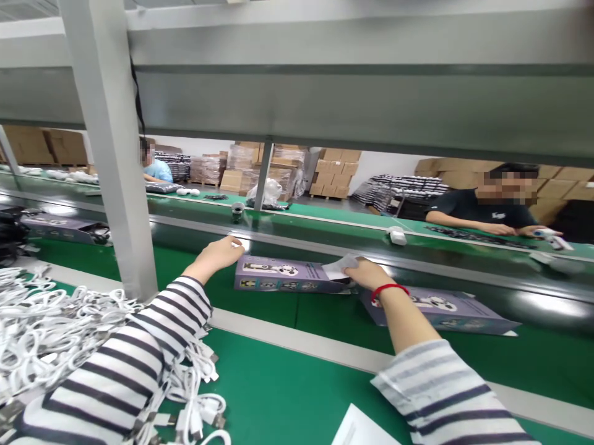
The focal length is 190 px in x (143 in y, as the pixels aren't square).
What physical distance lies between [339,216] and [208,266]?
3.302 ft

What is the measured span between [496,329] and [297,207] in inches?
38.75

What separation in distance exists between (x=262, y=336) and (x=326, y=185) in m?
5.668

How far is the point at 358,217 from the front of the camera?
4.118ft

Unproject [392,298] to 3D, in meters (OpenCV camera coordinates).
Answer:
(0.135, 0.146, 0.315)

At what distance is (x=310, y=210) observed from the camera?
1.221 metres

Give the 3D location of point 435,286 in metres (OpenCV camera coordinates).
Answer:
(0.397, 0.251, 0.661)

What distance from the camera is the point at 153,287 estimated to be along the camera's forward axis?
312 millimetres

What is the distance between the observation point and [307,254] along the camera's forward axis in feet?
2.977

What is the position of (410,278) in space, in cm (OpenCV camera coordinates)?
(32.7, 22.1, 65.1)

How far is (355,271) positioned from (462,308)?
20.7cm

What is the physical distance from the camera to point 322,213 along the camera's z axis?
1.184 m

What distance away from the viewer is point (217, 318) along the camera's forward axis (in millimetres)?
322

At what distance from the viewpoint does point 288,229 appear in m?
0.988

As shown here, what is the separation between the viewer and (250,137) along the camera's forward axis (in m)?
0.922

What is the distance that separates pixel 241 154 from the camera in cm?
539.9
